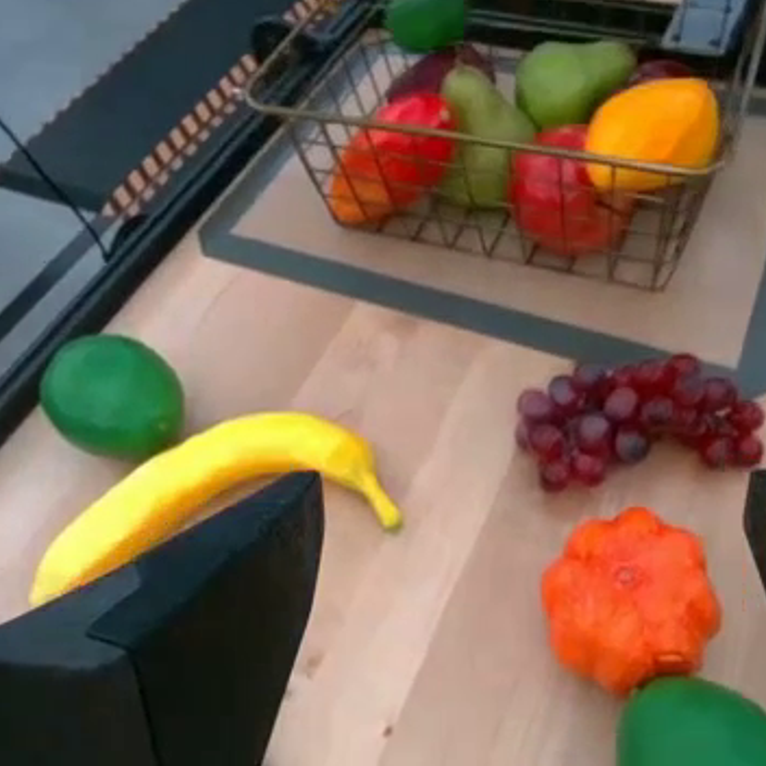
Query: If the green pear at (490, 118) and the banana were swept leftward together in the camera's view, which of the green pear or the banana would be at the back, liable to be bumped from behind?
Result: the green pear
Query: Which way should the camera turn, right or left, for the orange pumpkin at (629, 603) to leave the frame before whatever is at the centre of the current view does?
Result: left
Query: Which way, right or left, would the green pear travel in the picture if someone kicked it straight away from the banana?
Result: right
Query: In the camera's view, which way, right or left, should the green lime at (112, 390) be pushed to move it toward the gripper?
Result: right
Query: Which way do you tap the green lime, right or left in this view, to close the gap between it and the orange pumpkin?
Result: right
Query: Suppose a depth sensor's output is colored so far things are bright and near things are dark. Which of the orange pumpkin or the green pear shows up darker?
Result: the orange pumpkin
